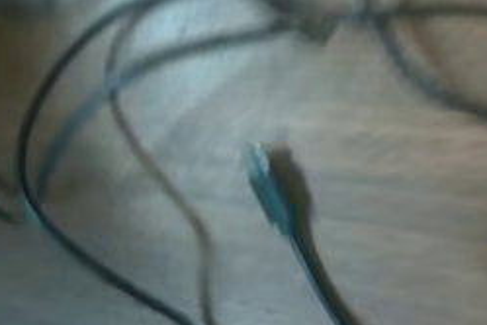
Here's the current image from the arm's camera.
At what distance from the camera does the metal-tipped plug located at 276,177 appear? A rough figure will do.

0.18 m

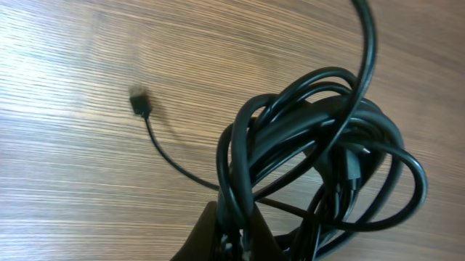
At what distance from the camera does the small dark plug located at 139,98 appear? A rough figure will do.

0.21 m

